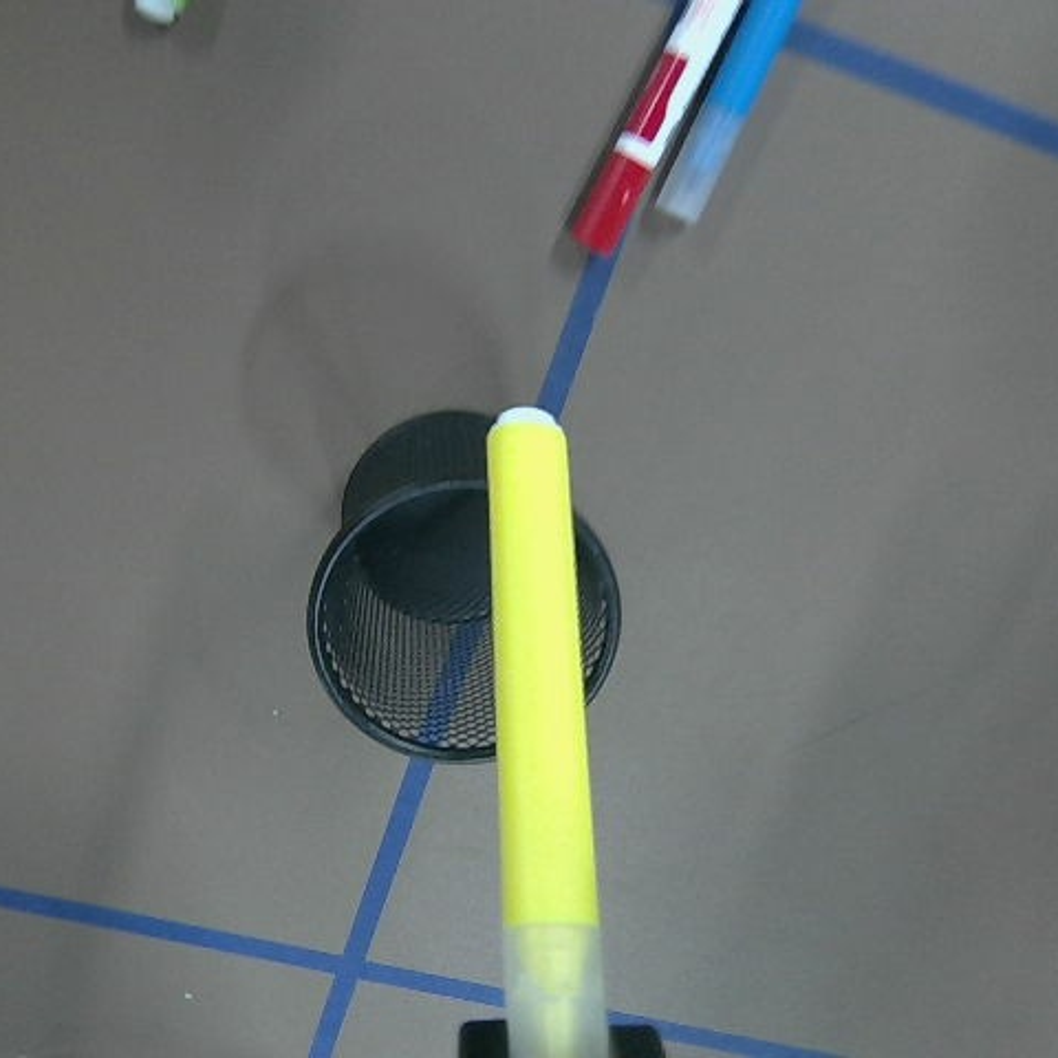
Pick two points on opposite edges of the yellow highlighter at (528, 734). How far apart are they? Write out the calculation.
True size ≈ 1.4 cm
Edge pixels: (497, 737), (585, 731)
Size in the image = sqrt((585 - 497)^2 + (737 - 731)^2) = 88 px
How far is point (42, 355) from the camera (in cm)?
35.5
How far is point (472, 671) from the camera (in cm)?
39.2
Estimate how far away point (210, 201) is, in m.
0.342
